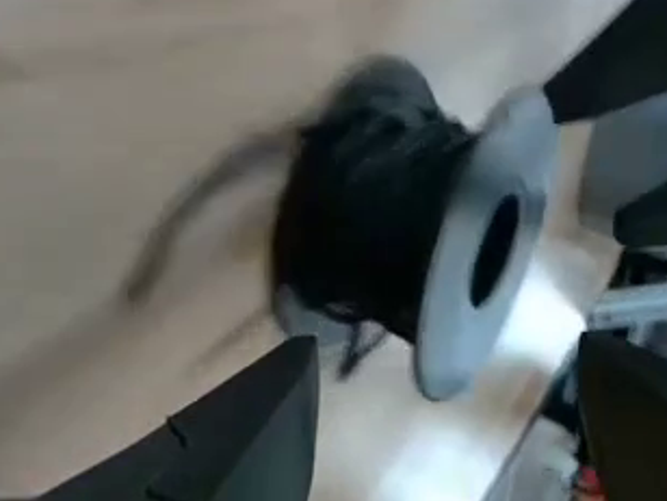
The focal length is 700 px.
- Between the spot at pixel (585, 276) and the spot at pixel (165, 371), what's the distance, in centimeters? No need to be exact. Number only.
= 38
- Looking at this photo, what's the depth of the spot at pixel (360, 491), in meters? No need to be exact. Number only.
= 0.24
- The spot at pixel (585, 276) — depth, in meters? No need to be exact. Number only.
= 0.45
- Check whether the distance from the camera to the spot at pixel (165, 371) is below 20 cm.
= Yep
